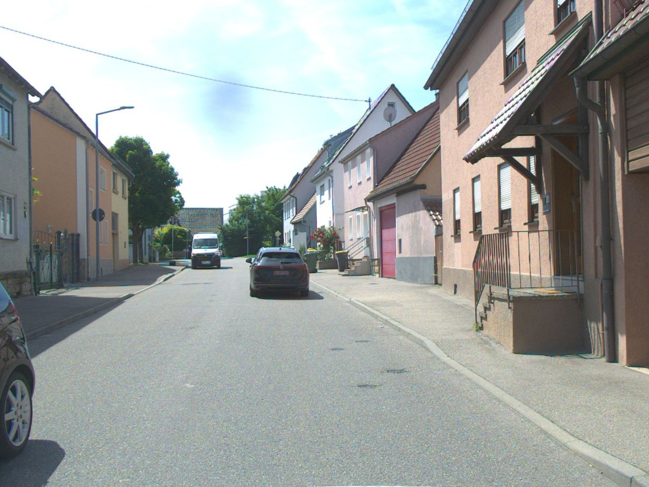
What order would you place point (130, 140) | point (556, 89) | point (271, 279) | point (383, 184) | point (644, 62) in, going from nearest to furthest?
point (644, 62) → point (556, 89) → point (271, 279) → point (383, 184) → point (130, 140)

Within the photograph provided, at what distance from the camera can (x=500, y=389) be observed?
268 inches

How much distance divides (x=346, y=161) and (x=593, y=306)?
2790cm

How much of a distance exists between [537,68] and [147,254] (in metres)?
60.1

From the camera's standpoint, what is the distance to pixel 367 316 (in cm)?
1433

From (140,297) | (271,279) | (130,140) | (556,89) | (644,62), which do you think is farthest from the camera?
(130,140)

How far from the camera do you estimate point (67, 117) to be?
37850mm

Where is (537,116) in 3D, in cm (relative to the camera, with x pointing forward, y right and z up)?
(1049, 339, 193)

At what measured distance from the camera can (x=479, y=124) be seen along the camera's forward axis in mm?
15227

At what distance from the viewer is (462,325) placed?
11271 millimetres

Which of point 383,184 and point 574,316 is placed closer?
point 574,316

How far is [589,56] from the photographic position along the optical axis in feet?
26.8

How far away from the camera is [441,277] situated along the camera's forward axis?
21.8 metres

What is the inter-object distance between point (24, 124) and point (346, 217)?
18.8 metres

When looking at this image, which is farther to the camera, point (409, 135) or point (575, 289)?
point (409, 135)

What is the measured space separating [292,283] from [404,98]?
79.7ft

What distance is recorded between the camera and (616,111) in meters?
7.97

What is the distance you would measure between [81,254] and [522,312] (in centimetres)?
2549

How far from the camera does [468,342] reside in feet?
31.5

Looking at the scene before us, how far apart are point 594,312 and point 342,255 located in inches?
1049

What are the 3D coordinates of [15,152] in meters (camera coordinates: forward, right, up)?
(21.05, -9.55, 2.68)

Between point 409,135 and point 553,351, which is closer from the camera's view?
point 553,351

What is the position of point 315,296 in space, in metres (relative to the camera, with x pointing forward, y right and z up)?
(20.82, -0.28, -1.56)
